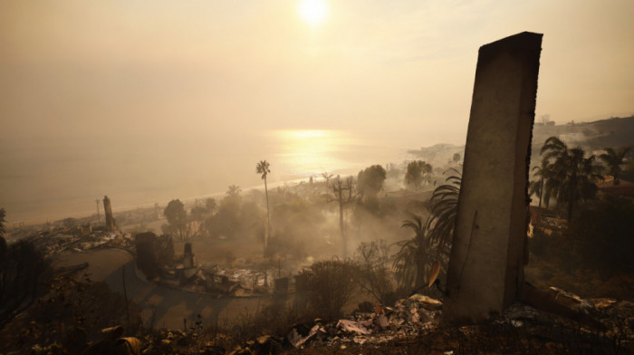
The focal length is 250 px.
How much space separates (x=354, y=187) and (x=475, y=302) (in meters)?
68.7

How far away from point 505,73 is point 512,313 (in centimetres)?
600

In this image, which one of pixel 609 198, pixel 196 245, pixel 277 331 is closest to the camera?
pixel 277 331

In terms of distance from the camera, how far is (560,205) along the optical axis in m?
31.9

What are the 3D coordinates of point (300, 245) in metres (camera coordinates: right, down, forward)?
(-2.66, 10.85, 40.31)

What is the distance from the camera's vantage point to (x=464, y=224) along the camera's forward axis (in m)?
7.34

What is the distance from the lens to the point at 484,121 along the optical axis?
22.4ft

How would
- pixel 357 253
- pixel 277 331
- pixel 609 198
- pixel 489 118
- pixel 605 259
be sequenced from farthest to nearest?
pixel 357 253
pixel 609 198
pixel 605 259
pixel 277 331
pixel 489 118

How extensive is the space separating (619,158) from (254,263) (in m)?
49.4

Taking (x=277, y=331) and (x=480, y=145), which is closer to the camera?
(x=480, y=145)

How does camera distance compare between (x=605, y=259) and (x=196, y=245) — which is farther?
(x=196, y=245)

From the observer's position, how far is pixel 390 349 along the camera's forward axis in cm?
638

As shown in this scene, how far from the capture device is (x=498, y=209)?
256 inches

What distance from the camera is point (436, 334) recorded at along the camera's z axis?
21.3 ft

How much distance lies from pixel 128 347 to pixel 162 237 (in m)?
35.2

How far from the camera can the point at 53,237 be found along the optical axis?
40469 mm

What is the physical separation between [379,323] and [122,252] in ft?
132

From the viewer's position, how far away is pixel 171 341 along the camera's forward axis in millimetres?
6477

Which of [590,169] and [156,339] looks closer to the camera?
[156,339]

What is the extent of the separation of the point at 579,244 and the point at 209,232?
184 ft

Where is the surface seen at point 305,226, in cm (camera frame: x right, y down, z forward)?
(-216, 940, 4841)

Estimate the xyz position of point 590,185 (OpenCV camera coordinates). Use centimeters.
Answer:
(2614, 73, 2425)

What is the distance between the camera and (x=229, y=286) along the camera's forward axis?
24812 millimetres
